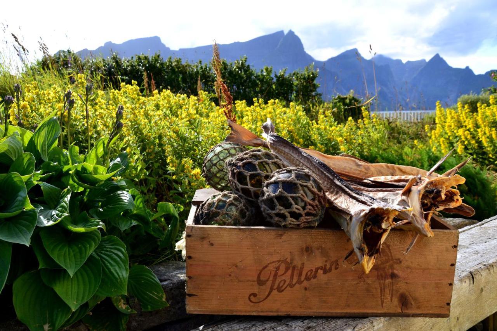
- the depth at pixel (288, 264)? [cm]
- 109.2 cm.
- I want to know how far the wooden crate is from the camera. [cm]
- 110.3 cm.
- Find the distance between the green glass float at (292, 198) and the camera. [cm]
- 105.5 cm.
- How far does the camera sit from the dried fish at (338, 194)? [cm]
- 111.8 cm.
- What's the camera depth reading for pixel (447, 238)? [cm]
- 110.9 cm.
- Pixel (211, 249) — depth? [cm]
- 108.4 cm.
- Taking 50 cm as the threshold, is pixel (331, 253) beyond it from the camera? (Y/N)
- Y.
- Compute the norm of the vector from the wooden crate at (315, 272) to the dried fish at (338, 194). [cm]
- 16.2 cm.
